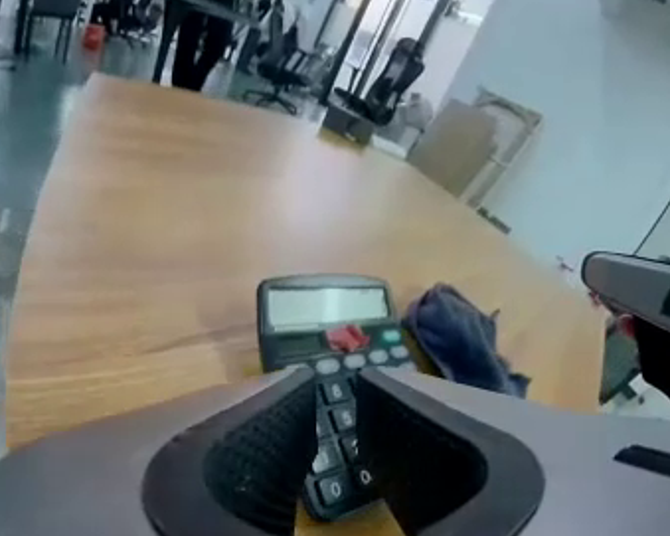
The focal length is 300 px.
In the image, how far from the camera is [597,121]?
1.905 m

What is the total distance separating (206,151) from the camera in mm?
440

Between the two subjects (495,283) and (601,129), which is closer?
(495,283)

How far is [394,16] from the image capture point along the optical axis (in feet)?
11.330

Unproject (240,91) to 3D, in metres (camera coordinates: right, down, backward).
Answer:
(-1.114, -2.026, -3.012)

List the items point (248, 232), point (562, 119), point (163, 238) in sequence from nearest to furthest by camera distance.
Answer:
1. point (163, 238)
2. point (248, 232)
3. point (562, 119)

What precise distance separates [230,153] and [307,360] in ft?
1.362

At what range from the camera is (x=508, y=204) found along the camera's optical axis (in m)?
2.601

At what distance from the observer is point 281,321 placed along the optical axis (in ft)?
0.626

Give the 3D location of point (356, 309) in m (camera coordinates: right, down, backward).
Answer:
(0.015, 0.029, -0.211)

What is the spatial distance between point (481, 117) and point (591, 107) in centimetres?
103.9

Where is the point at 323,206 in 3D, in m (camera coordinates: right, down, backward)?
(-0.018, -0.096, -0.461)

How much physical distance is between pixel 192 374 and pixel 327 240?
0.247 meters

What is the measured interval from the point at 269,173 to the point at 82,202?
0.295 m

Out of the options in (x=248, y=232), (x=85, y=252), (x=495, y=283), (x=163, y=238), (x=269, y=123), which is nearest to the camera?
(x=85, y=252)

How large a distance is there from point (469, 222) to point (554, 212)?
224.1 cm

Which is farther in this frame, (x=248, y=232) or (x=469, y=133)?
(x=469, y=133)

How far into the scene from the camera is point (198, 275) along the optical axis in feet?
0.807

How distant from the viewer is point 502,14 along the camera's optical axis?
7.260 feet

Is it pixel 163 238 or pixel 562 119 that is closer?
pixel 163 238

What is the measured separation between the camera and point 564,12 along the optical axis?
5.894 ft

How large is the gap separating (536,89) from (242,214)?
3169 millimetres

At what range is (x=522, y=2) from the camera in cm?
203.1
